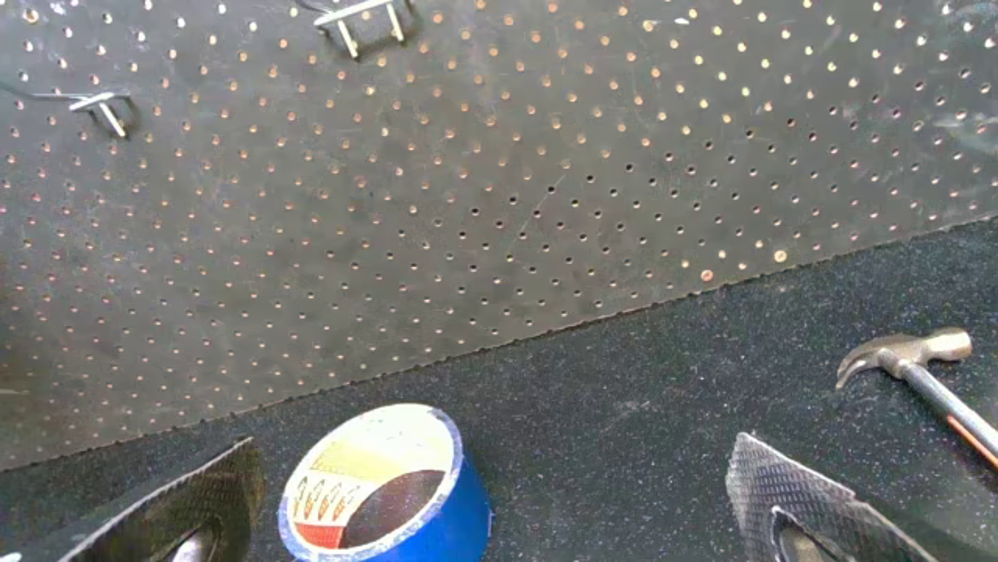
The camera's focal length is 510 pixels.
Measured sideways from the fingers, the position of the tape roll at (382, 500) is 2.6 in left.
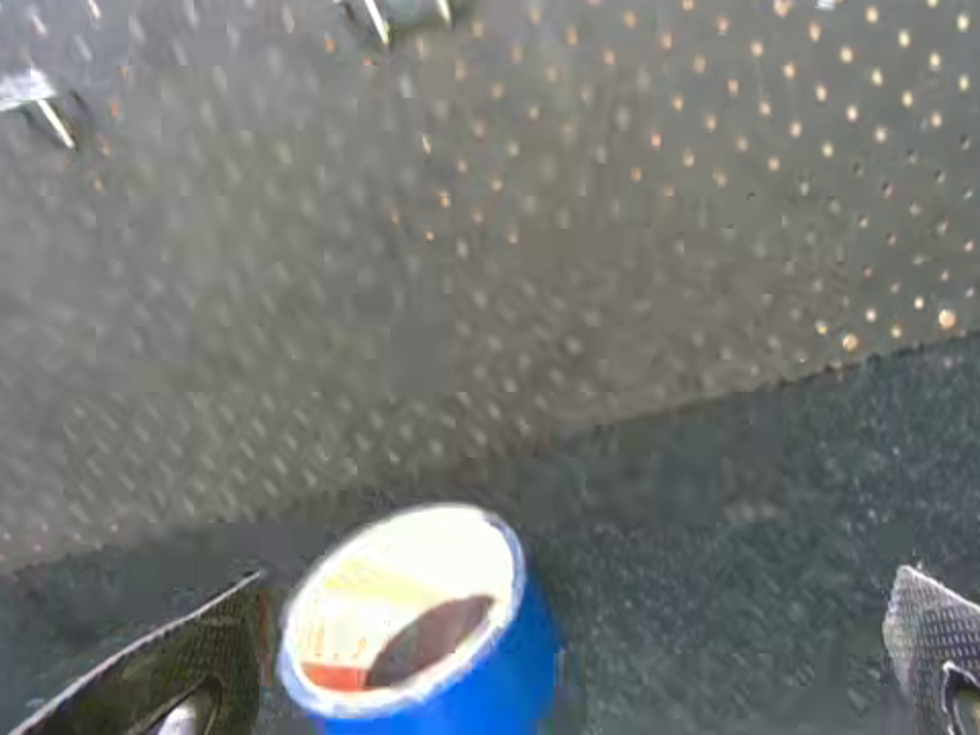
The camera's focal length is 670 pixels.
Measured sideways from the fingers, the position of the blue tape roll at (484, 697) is 1.3 in left.
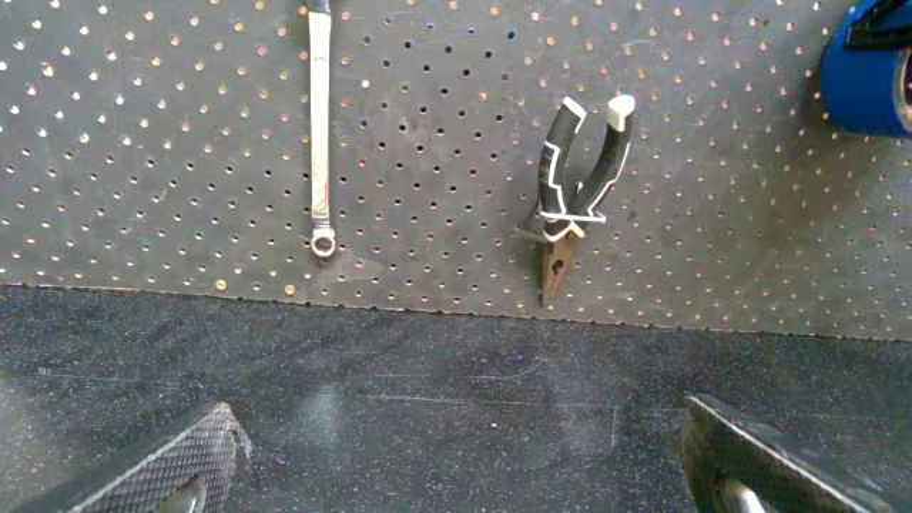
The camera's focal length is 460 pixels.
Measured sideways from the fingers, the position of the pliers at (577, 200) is 3.0 in right.
